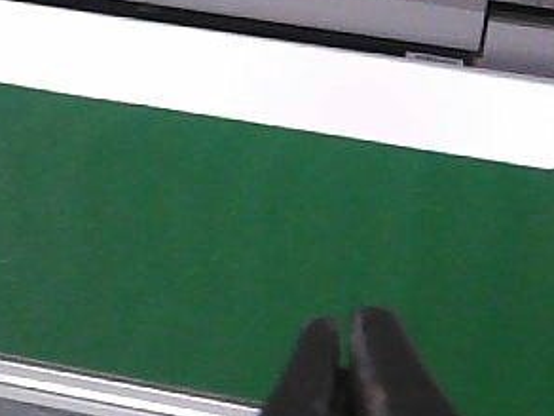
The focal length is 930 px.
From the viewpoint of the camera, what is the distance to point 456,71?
0.588m

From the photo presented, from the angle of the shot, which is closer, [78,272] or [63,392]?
[63,392]

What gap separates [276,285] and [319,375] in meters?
0.260

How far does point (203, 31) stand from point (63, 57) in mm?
92

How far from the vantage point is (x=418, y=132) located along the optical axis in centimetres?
54.1

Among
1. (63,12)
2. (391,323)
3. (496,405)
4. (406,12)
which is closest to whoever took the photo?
(391,323)

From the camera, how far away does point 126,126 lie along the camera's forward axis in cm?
42.8

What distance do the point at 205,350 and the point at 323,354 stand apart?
237mm

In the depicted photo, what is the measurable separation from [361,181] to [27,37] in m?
0.303

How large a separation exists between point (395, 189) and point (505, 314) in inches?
3.08

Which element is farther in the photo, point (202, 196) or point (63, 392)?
point (202, 196)

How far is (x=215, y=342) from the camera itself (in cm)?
33.6

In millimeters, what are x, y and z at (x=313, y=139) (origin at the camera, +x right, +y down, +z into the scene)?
(17, -31, 423)

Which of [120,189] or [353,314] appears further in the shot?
[120,189]

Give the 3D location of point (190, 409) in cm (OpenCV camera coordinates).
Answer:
(-2.8, 6.7, 32.2)

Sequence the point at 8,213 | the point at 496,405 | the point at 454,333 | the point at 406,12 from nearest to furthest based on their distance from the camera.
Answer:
the point at 496,405 < the point at 454,333 < the point at 8,213 < the point at 406,12

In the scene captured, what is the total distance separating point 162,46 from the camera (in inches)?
23.83

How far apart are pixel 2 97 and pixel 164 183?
10.0 centimetres

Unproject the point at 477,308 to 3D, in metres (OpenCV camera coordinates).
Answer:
(0.075, 0.037, 0.348)

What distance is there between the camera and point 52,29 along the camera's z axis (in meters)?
0.618

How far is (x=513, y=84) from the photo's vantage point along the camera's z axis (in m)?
0.578

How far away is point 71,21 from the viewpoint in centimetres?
62.4

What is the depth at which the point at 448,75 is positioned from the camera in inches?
23.08
